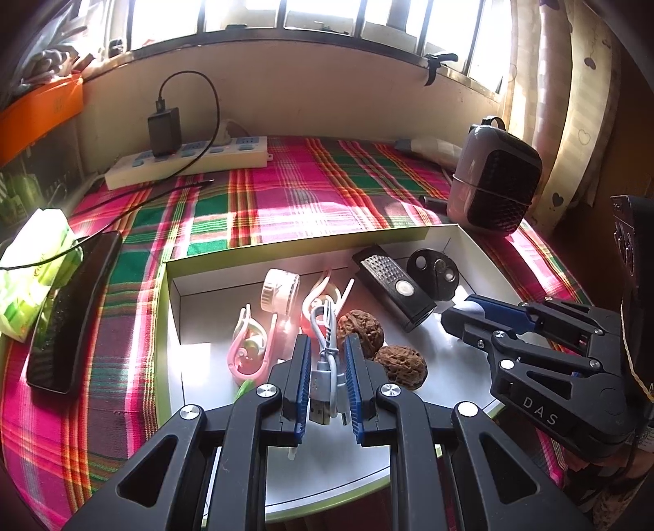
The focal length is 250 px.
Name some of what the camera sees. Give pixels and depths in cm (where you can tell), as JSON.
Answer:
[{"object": "white power strip", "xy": [184, 157], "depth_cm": 27.3}, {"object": "dark fan heater", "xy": [495, 180], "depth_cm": 21.4}, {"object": "shallow white box", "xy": [176, 282], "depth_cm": 14.9}, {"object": "small white roll", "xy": [280, 290], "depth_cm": 14.6}, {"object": "black round disc", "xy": [437, 274], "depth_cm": 18.4}, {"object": "black phone", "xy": [70, 311]}]

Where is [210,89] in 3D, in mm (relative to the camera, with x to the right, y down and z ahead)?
(-199, -322, 306)

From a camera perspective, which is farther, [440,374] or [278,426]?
[440,374]

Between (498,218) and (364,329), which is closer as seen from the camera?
(364,329)

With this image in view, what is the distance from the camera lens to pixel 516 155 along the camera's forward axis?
191mm

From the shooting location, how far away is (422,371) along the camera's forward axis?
121 millimetres

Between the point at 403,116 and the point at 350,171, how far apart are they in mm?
243

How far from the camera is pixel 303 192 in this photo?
0.276 metres

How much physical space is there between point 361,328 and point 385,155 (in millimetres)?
394

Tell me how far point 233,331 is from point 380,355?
0.297 ft

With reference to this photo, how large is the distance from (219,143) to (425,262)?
1.031ft

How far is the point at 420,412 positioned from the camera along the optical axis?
0.067 m

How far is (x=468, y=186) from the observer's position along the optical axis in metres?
0.232

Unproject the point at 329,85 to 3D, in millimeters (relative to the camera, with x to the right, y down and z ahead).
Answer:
(5, -350, 362)

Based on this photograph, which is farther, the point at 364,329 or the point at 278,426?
the point at 364,329

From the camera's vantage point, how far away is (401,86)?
0.380 meters

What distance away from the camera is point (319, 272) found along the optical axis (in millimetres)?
189

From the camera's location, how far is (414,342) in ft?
0.530
